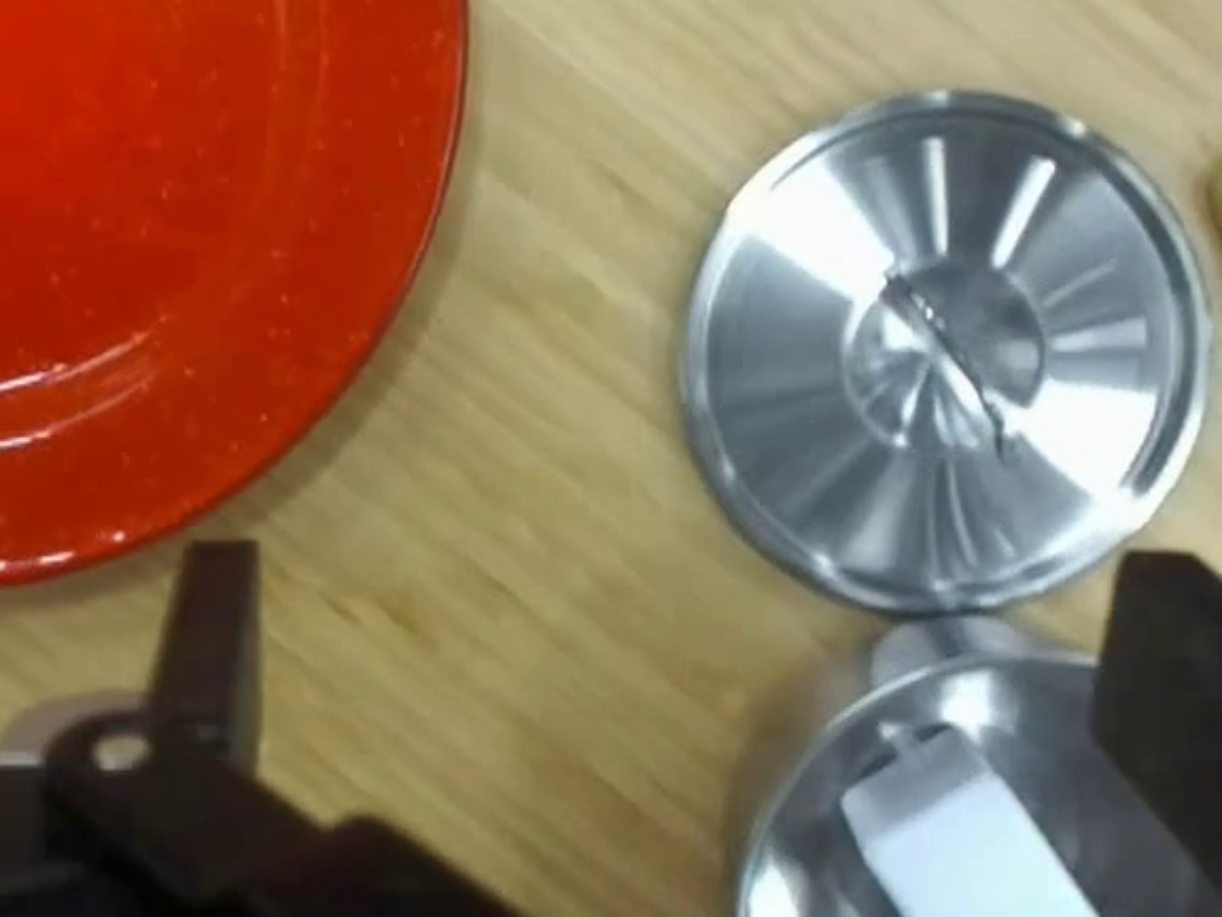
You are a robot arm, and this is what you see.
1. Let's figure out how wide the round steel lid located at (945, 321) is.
~12.1cm.
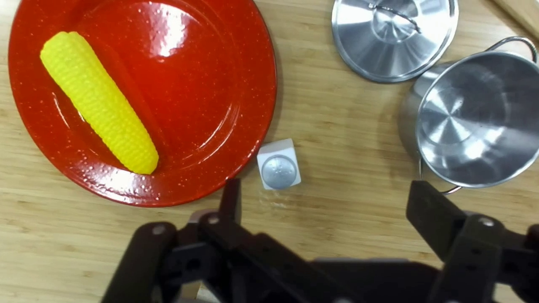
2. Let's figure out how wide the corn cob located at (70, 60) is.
~4.1cm.
